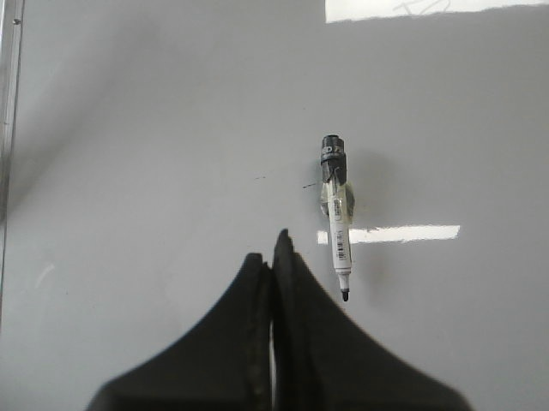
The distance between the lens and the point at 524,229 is 14.2 in.
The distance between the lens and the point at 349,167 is 15.0 in.
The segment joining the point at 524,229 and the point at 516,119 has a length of 3.9 in.
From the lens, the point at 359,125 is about 15.3 in away.
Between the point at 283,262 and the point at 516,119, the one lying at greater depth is the point at 516,119.
